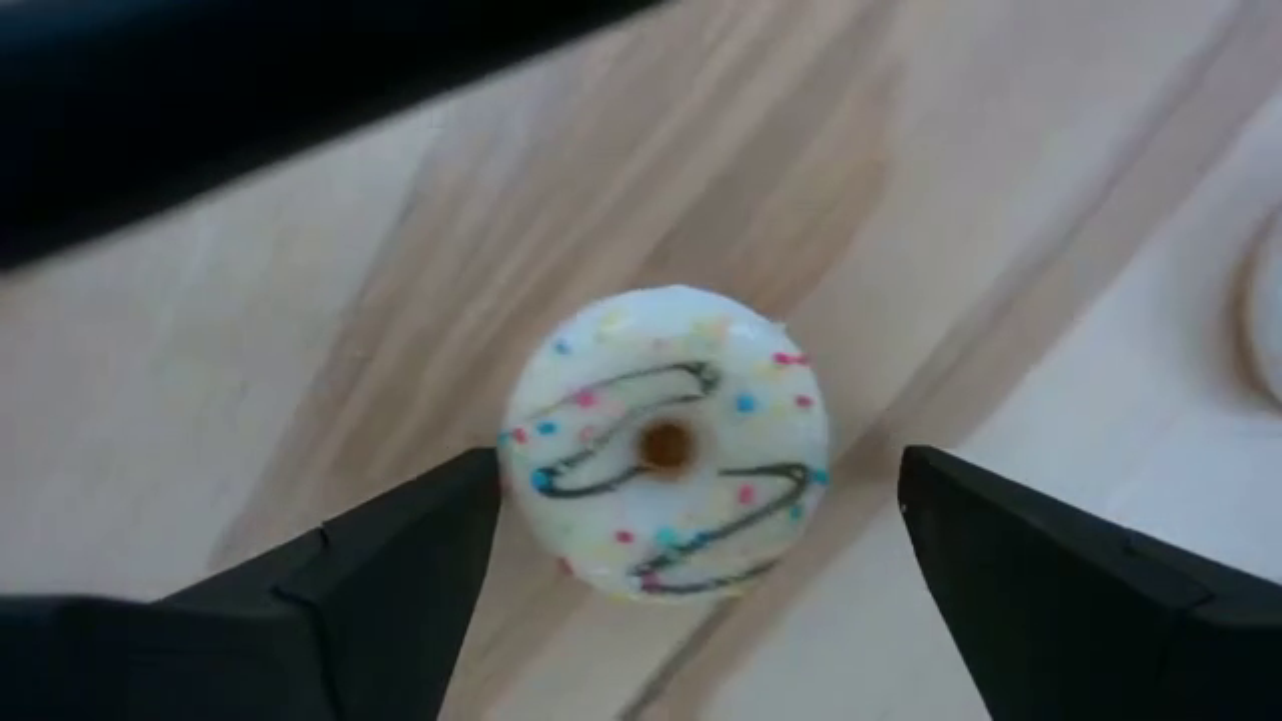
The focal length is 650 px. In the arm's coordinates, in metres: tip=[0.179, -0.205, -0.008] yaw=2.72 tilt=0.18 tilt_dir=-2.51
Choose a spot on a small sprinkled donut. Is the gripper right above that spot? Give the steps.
Small sprinkled donut: pixel (666, 441)
Going straight down, the gripper lands at: (705, 481)
Error right in the picture ≈ -0.008 m
Error up in the picture ≈ 0.011 m
Picture right, in the arm's axes = (cos(yaw), sin(yaw)) = (cos(2.72), sin(2.72)) = (-0.912, 0.409)
Picture up, in the arm's axes = (-sin(yaw), cos(yaw)) = (-0.409, -0.912)
Move = error right × picture right + error up × picture up = -0.008 × (-0.912, 0.409) + 0.011 × (-0.409, -0.912) = (0.003, -0.013) m
New position = tip + move = (0.179, -0.205) + (0.003, -0.013) = (0.182, -0.218) m
Length of the move = √(0.003² + (-0.013)²) = 0.013 m
Lined up (within 0.02 m)? 0.013 < 0.02, so yes
